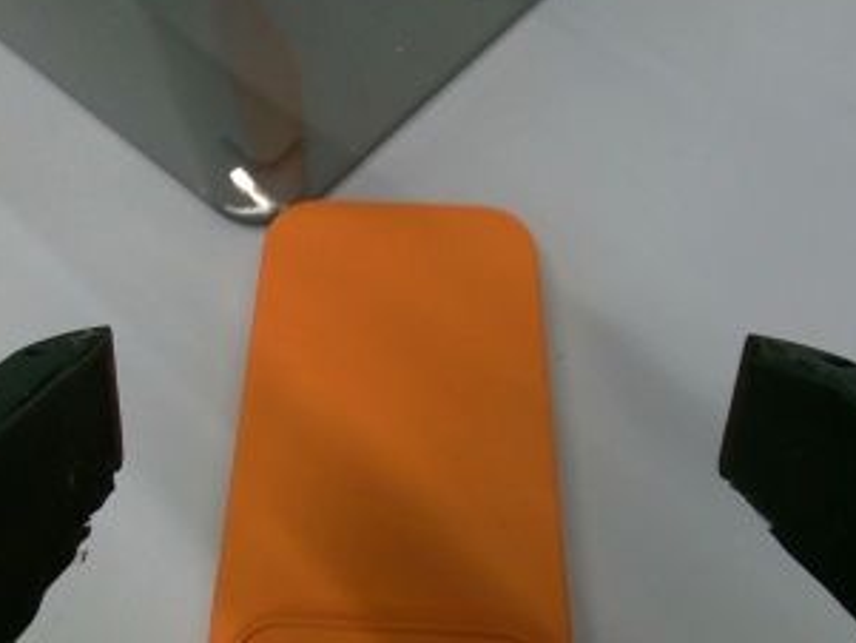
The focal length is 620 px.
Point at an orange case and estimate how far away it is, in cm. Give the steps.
Location: (393, 530)
Edge pixels: (240, 422), (550, 422)
Size in pixels = 550 - 240 = 310 px
Actual size ~ 7.3 cm
Depth = focal length * actual size / size in pixels = 620 * 7.3 / 310 = 14.6 cm
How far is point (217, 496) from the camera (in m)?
0.15
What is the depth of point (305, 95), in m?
0.15
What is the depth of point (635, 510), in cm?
14.7
